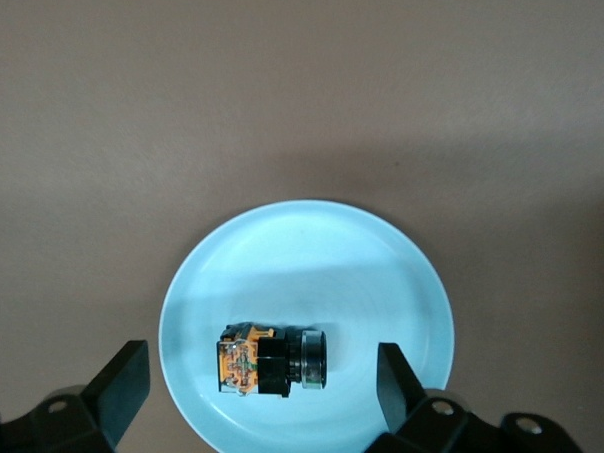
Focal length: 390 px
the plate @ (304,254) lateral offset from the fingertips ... Right 2.1 centimetres
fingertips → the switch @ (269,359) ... 7.1 centimetres
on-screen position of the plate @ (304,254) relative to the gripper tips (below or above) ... Above
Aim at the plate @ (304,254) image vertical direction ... Up
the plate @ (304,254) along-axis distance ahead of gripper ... 9.0 centimetres
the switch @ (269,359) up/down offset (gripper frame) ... Down 2.9 centimetres
